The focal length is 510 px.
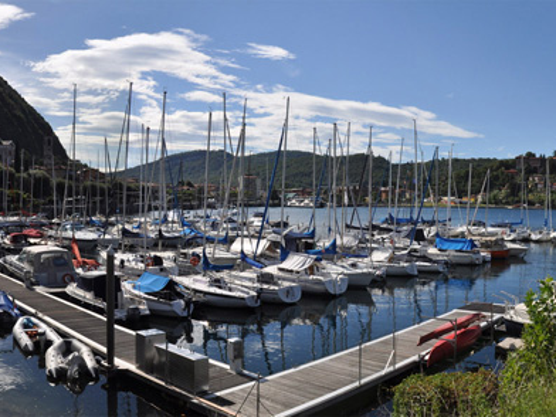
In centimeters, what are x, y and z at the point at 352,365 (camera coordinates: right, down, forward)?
(228, 479, 1559)

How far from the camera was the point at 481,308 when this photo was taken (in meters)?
23.5

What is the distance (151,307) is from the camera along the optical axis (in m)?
24.5

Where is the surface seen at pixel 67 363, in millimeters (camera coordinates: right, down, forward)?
(-6610, 4884, 16381)

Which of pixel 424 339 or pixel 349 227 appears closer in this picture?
pixel 424 339

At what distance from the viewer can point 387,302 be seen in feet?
99.6

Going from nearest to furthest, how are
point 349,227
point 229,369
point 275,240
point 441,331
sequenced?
point 229,369
point 441,331
point 275,240
point 349,227

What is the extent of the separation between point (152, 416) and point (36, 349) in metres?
7.48

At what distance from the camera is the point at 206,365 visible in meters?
13.6

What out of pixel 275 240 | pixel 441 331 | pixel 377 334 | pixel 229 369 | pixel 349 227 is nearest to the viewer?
pixel 229 369

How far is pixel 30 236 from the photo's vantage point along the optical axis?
171 feet

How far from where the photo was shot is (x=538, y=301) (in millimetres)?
7678

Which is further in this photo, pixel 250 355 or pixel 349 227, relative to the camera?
pixel 349 227

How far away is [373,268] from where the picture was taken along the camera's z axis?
35.6 m

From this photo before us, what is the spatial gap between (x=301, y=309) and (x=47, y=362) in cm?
1401

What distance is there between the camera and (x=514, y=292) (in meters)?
33.9

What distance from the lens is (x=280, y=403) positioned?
1272 centimetres

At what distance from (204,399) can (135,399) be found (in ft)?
10.0

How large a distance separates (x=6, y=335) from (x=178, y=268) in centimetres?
1145

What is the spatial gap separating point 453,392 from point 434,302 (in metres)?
20.2

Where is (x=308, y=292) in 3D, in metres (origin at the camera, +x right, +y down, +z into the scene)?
(1.82, 5.00, 30.28)

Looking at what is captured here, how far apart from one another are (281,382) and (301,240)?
27.8m

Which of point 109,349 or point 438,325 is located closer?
point 109,349
